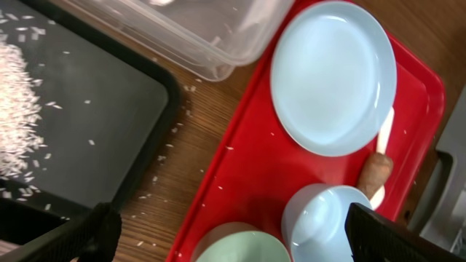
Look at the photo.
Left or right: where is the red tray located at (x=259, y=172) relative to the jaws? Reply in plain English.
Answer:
Compared with the jaws, the red tray located at (x=259, y=172) is off to the right.
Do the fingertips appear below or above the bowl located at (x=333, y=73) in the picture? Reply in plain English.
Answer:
The fingertips appear below the bowl located at (x=333, y=73) in the picture.
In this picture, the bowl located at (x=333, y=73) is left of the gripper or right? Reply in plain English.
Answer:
With the gripper as reference, the bowl located at (x=333, y=73) sits to the right.
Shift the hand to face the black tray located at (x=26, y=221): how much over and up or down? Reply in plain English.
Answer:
To line the gripper up with the black tray located at (x=26, y=221), it should move 7.7 inches left and 4.0 inches down.
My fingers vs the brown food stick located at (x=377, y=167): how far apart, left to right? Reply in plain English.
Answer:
To line the gripper up with the brown food stick located at (x=377, y=167), it needs to move 7.5 inches right.
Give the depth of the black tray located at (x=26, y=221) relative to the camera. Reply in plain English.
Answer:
Seen from the camera, the black tray located at (x=26, y=221) lies at a depth of 8.7 inches.
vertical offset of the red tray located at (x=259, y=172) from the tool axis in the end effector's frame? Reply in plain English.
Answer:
The gripper's vertical error to the red tray located at (x=259, y=172), expressed in its own frame, is 3.9 inches down.
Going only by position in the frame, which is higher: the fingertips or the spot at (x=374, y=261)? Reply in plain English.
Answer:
In the frame, the fingertips appear higher than the spot at (x=374, y=261).
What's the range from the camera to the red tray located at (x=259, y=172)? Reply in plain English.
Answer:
The picture puts the red tray located at (x=259, y=172) at a depth of 11.4 inches.
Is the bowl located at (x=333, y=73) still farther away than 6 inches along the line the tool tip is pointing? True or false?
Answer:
true
